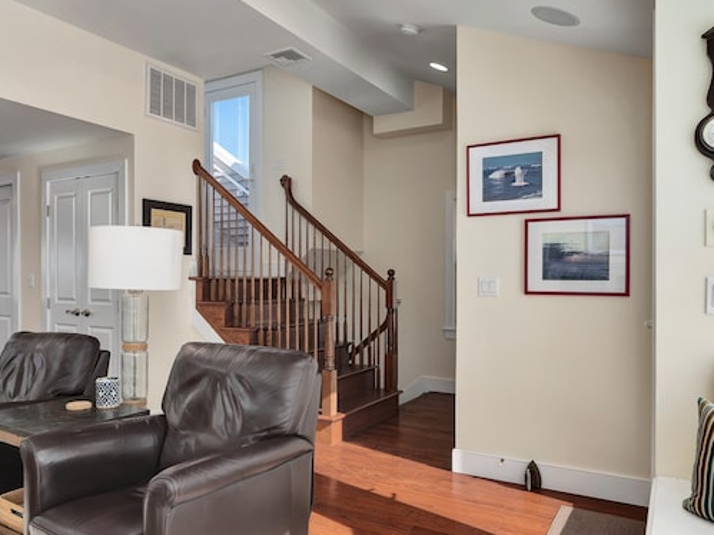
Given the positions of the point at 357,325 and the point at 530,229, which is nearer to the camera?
the point at 530,229

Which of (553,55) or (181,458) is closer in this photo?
(181,458)

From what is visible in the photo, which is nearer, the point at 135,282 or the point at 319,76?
the point at 135,282

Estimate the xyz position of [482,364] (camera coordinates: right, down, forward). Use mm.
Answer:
(789, 609, 3637)

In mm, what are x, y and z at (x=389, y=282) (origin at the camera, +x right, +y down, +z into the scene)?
(296, 137, 5221)

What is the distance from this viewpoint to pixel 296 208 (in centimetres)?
543

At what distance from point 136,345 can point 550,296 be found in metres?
2.35

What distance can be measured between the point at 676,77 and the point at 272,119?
4073 millimetres

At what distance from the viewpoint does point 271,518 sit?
2120mm

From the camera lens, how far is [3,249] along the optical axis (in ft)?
16.5

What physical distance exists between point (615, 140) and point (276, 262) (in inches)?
128

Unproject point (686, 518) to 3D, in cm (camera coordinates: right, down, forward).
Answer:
(103, 79, 185)

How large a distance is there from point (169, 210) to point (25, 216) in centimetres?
151

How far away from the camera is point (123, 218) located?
163 inches

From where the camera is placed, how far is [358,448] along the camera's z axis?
4144 millimetres

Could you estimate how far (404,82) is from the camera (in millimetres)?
5313

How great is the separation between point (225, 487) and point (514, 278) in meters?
2.26

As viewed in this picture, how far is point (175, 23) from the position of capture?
350 centimetres

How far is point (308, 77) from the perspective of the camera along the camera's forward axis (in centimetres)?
448

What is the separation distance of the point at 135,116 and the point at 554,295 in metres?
3.13

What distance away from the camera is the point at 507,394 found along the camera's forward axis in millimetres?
3571

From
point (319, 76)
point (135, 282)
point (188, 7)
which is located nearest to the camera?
point (135, 282)

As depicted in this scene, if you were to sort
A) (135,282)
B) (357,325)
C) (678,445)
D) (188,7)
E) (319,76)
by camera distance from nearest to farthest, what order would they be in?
1. (678,445)
2. (135,282)
3. (188,7)
4. (319,76)
5. (357,325)
